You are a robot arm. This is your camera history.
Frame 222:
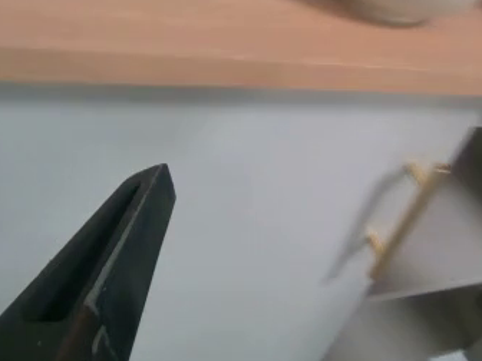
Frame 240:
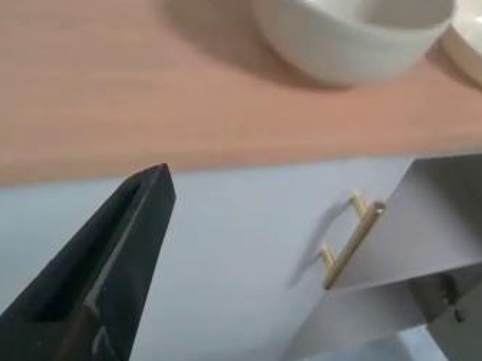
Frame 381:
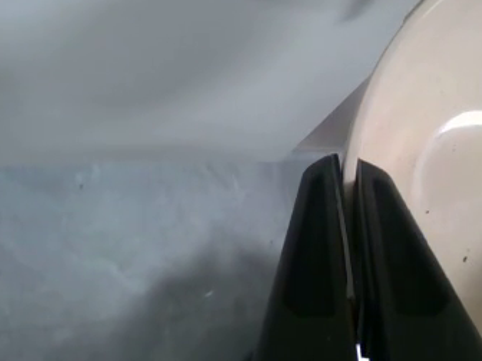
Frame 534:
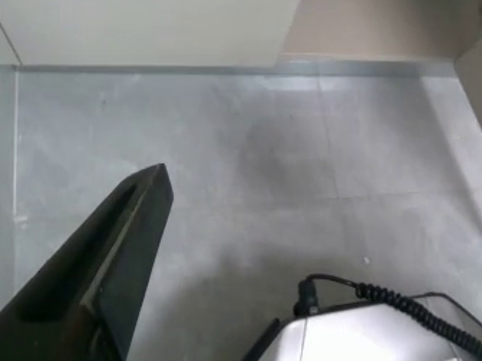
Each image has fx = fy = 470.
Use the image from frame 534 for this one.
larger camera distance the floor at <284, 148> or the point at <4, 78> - the floor at <284, 148>
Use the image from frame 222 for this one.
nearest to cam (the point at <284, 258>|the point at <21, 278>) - the point at <21, 278>
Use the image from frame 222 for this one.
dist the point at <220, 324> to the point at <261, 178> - 216 millimetres
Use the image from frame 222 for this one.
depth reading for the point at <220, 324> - 466 millimetres
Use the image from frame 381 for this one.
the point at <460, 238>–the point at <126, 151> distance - 501 millimetres
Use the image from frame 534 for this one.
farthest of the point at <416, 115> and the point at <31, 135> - the point at <416, 115>
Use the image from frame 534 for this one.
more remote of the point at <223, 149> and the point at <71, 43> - the point at <223, 149>
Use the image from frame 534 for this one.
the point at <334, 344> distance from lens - 554 millimetres
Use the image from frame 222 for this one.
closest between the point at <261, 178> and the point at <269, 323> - the point at <261, 178>
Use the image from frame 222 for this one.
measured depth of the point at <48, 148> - 252 millimetres
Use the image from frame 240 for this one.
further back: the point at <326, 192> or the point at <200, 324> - the point at <200, 324>
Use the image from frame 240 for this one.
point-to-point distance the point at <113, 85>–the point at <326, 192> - 168 millimetres
